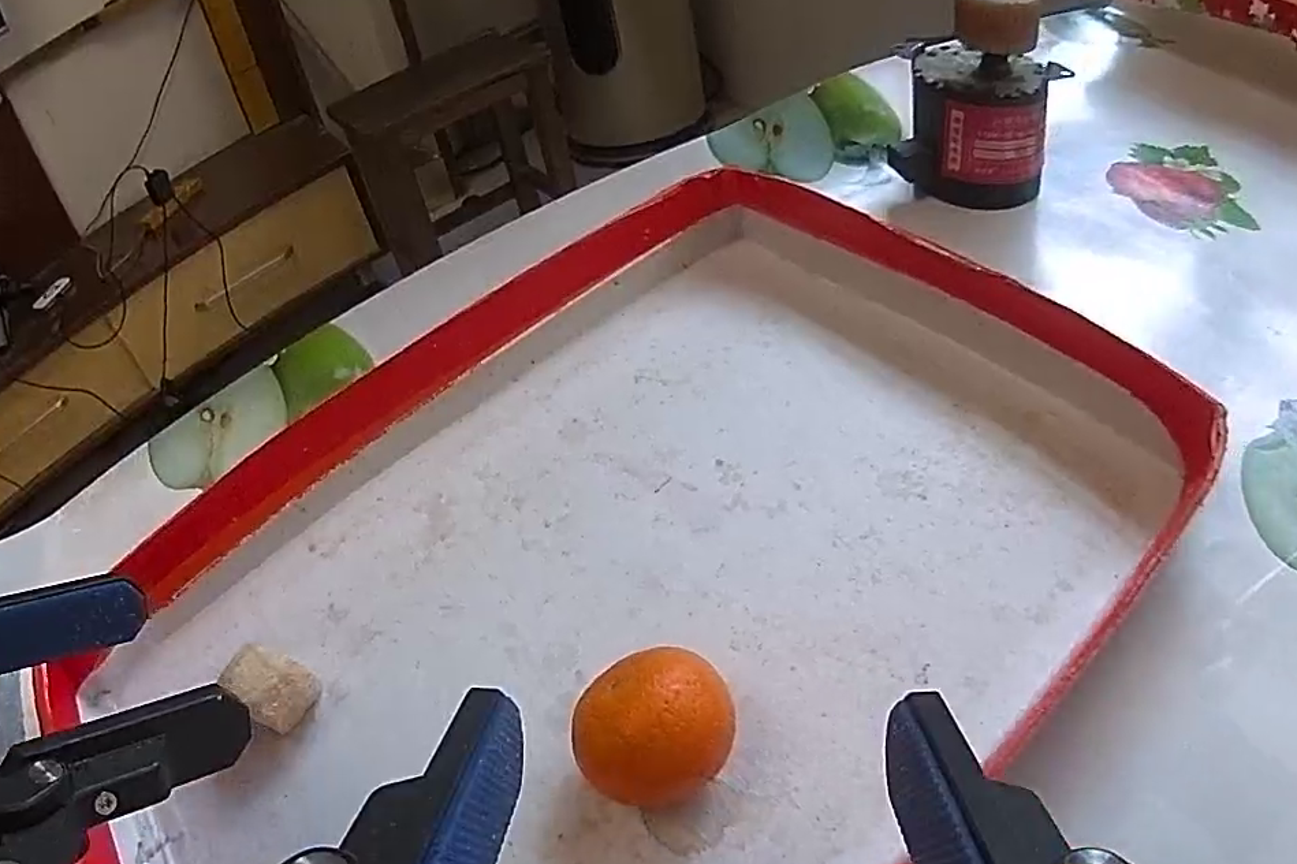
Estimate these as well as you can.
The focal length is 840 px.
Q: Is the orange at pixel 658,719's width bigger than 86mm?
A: No
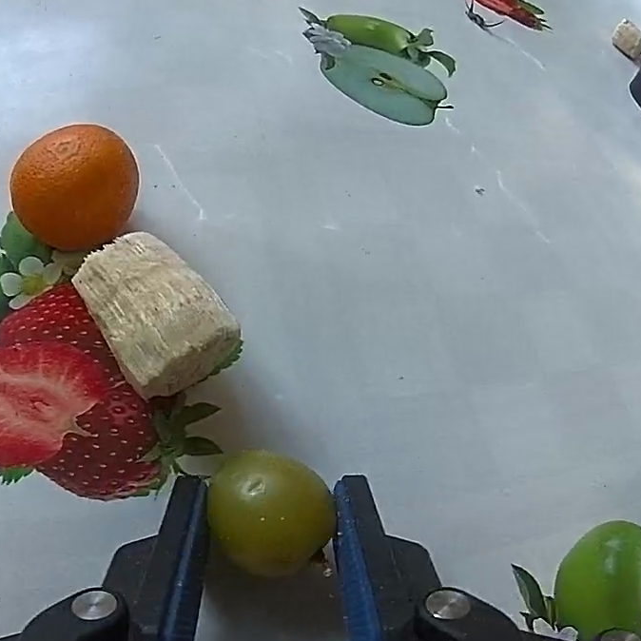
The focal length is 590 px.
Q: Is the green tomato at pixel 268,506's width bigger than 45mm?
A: No
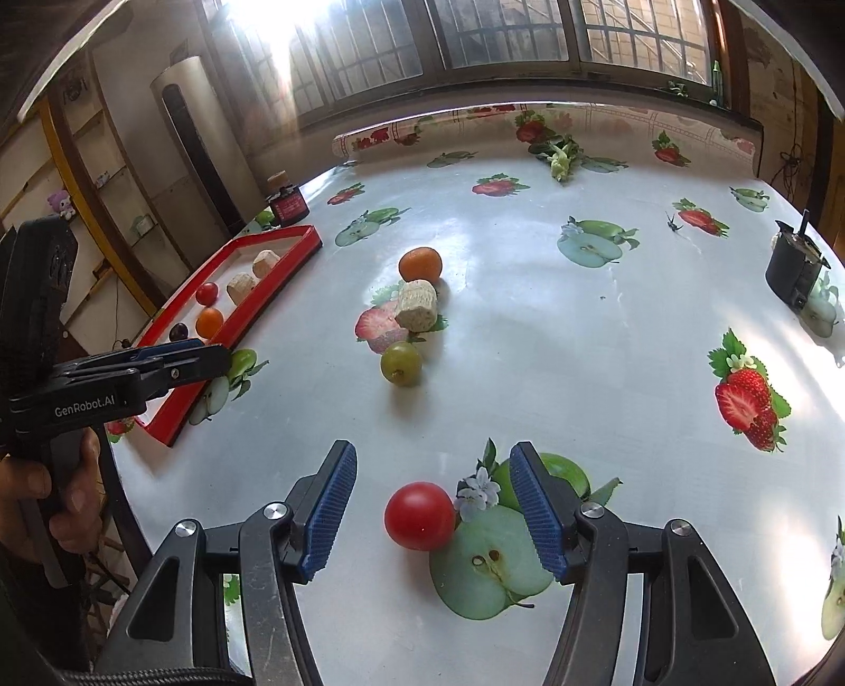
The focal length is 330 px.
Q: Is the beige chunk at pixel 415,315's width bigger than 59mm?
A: No
